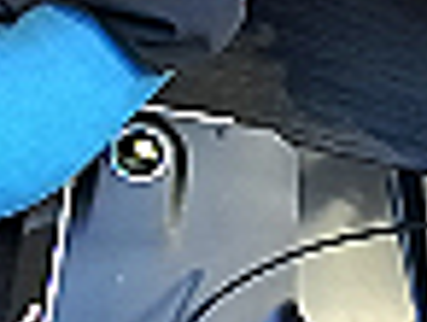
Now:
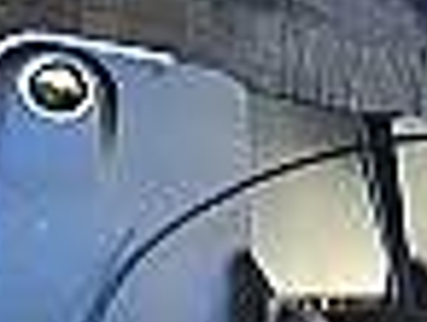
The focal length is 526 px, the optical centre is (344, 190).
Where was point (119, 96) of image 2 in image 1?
[189, 158]
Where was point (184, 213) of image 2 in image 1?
[241, 267]
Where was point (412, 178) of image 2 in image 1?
out of view
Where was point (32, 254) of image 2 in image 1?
[113, 304]
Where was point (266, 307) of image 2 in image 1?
out of view
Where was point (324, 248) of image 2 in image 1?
[359, 298]
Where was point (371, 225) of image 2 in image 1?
[400, 275]
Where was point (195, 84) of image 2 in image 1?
[251, 143]
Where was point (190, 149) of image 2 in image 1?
[247, 208]
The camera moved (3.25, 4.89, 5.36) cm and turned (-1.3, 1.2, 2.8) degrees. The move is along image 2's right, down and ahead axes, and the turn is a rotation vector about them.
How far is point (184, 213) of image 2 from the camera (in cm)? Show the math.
Match in image 1: (241, 267)
Lens distortion: small
Without the rotation = (241, 267) rotated by (1.3, -1.2, -2.8) degrees = (233, 260)
Disparity in x = 233 − 184 = 49 px
Pixels from centre = 233 − 344 = -111 px
Depth = (focal length × move right − pixels from centre × move ahead) ÷ disparity = (526 × 3.25 − (-111) × 5.36) ÷ 49 = (1709.5 − (-594.96)) ÷ 49 = 2304.46 ÷ 49 = 47.0 cm
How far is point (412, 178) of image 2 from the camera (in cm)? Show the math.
Match in image 1: out of view, so can't triangulate
Depth ≈ 63.5 cm
